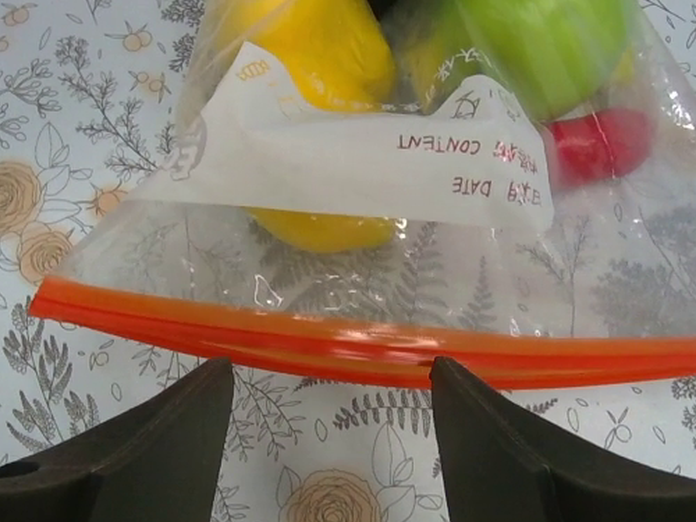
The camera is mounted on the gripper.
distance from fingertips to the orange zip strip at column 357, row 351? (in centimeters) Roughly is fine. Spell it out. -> four centimetres
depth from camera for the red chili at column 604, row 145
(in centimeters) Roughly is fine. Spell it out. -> twenty-three centimetres
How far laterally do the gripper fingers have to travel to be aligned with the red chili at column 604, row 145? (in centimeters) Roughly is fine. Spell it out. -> right: twelve centimetres
